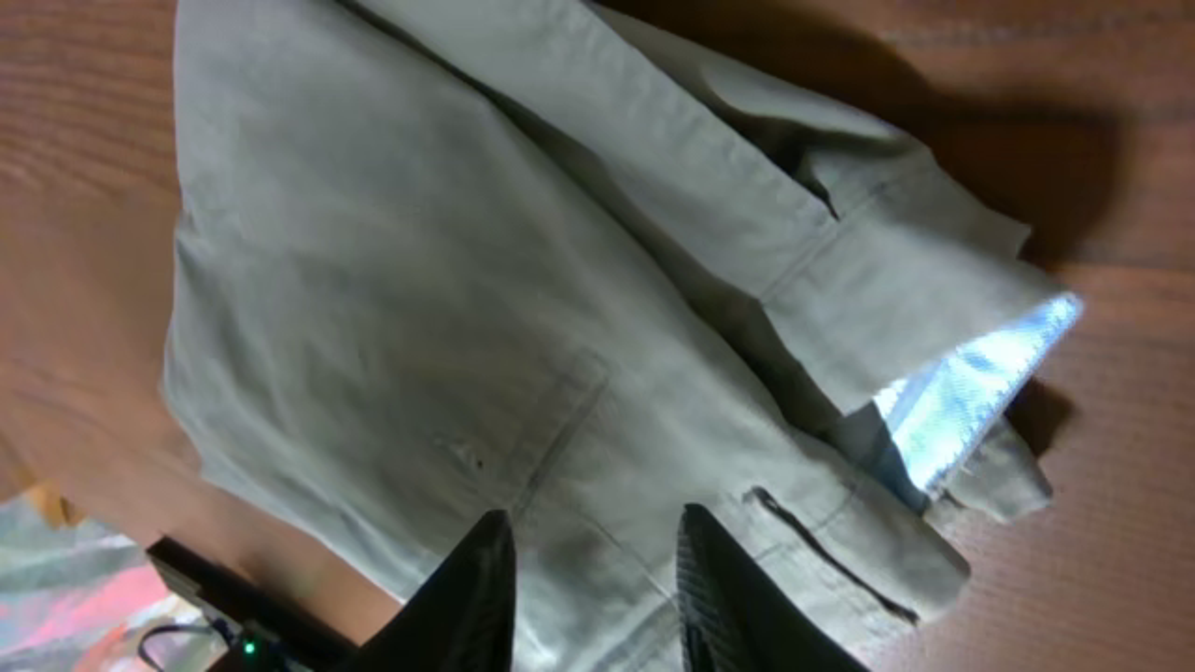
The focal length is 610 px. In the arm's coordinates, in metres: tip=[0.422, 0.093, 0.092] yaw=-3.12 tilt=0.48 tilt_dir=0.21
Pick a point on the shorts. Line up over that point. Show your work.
Shorts: pixel (428, 280)
Going straight down, the gripper lands at: (748, 312)
Offset right in the image: about -0.113 m
Offset up in the image: about -0.013 m, after correcting for the viewing angle (in raw pixels, the point is above the landing spot)
Image right, in the arm's axes = (cos(yaw), sin(yaw)) = (cos(-3.12), sin(-3.12)) = (-1.000, -0.022)
Image up, in the arm's axes = (-sin(yaw), cos(yaw)) = (0.022, -1.000)
Move = offset right * image right + offset up * image up = -0.113 * (-1.000, -0.022) + (-0.013) * (0.022, -1.000) = (0.113, 0.015) m
Goal = tip + move = (0.422, 0.093) + (0.113, 0.015) = (0.535, 0.108) m
Length of the move = sqrt(0.113^2 + 0.015^2) = 0.114 m
Already lined up (within 0.02 m)? 0.114 >= 0.02, so no
